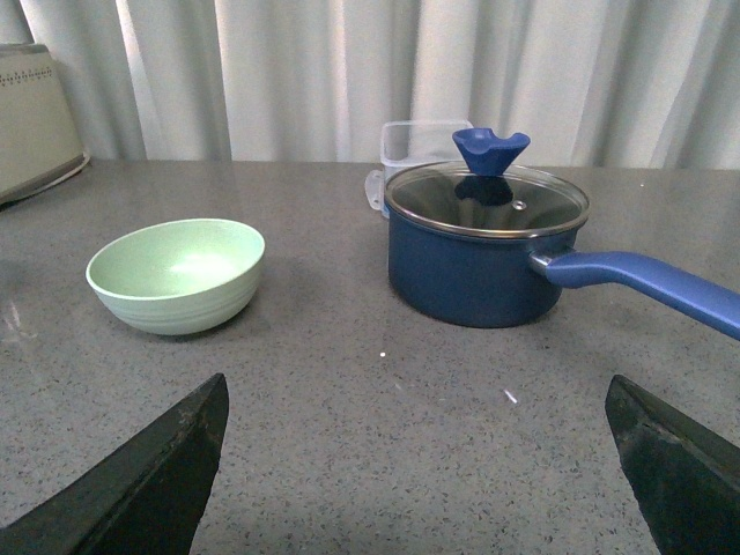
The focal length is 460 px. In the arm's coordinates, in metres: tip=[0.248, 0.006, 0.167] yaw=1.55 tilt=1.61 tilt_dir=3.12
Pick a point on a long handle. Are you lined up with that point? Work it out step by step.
Long handle: at (648, 283)
Spot straight below the gripper: below the picture
Gap right in the picture ≈ 0.150 m
Gap up in the picture ≈ 0.156 m
Picture right, in the arm's axes = (cos(yaw), sin(yaw)) = (cos(1.55), sin(1.55)) = (0.021, 1.000)
Picture up, in the arm's axes = (-sin(yaw), cos(yaw)) = (-1.000, 0.021)
Move = gap right * picture right + gap up * picture up = 0.150 * (0.021, 1.000) + 0.156 * (-1.000, 0.021) = (-0.153, 0.153) m
New position = tip + move = (0.248, 0.006) + (-0.153, 0.153) = (0.095, 0.159) m
Length of the move = sqrt((-0.153)^2 + 0.153^2) = 0.216 m
Lined up (within 0.02 m)? 0.216 >= 0.02, so no
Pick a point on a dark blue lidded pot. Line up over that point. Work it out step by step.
Dark blue lidded pot: at (485, 246)
Spot straight below the gripper: below the picture
Gap right in the picture ≈ 0.072 m
Gap up in the picture ≈ 0.231 m
Picture right, in the arm's axes = (cos(yaw), sin(yaw)) = (cos(1.55), sin(1.55)) = (0.021, 1.000)
Picture up, in the arm's axes = (-sin(yaw), cos(yaw)) = (-1.000, 0.021)
Move = gap right * picture right + gap up * picture up = 0.072 * (0.021, 1.000) + 0.231 * (-1.000, 0.021) = (-0.229, 0.077) m
New position = tip + move = (0.248, 0.006) + (-0.229, 0.077) = (0.019, 0.083) m
Length of the move = sqrt((-0.229)^2 + 0.077^2) = 0.242 m
Lined up already (within 0.02 m)? 0.242 >= 0.02, so no
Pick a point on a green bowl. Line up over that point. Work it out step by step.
Green bowl: at (176, 273)
Spot straight below the gripper: below the picture
Gap right in the picture ≈ -0.193 m
Gap up in the picture ≈ 0.301 m
Picture right, in the arm's axes = (cos(yaw), sin(yaw)) = (cos(1.55), sin(1.55)) = (0.021, 1.000)
Picture up, in the arm's axes = (-sin(yaw), cos(yaw)) = (-1.000, 0.021)
Move = gap right * picture right + gap up * picture up = -0.193 * (0.021, 1.000) + 0.301 * (-1.000, 0.021) = (-0.305, -0.187) m
New position = tip + move = (0.248, 0.006) + (-0.305, -0.187) = (-0.057, -0.181) m
Length of the move = sqrt((-0.305)^2 + (-0.187)^2) = 0.358 m
Lined up already (within 0.02 m)? 0.358 >= 0.02, so no
